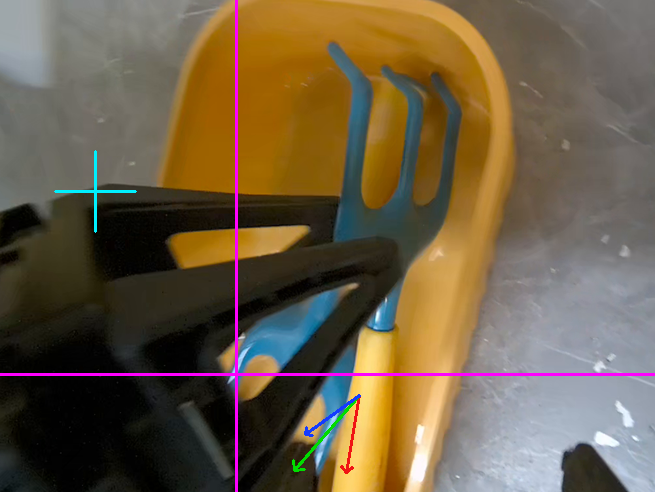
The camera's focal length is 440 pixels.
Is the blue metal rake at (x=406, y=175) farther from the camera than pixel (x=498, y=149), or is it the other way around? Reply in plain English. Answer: Seen from the camera, of the blue metal rake at (x=406, y=175) and pixel (x=498, y=149) the further one is the blue metal rake at (x=406, y=175).
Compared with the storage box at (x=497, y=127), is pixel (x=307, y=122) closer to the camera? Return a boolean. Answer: False
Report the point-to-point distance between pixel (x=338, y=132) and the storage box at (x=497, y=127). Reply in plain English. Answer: The actual distance between pixel (x=338, y=132) and the storage box at (x=497, y=127) is close to 5.0 in.
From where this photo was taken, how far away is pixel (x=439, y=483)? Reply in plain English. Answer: Relative to the camera, pixel (x=439, y=483) sits at a depth of 8.8 in.
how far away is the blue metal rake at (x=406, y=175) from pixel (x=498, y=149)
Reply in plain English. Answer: The actual distance between pixel (x=498, y=149) and the blue metal rake at (x=406, y=175) is close to 2.0 in.
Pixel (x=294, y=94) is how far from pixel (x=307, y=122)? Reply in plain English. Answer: Taking depth into account, pixel (x=307, y=122) and pixel (x=294, y=94) are 0.6 in apart.
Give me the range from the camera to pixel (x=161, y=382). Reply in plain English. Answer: Pixel (x=161, y=382) sits 4.2 in from the camera.
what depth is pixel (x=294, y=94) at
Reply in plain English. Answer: The range from the camera to pixel (x=294, y=94) is 10.5 in.
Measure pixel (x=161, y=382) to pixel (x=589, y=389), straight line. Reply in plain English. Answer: In the real scene, pixel (x=161, y=382) and pixel (x=589, y=389) are separated by 6.8 in, point to point.
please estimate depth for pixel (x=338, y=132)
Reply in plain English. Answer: Seen from the camera, pixel (x=338, y=132) lies at a depth of 10.1 in.
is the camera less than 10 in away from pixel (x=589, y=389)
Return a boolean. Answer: True
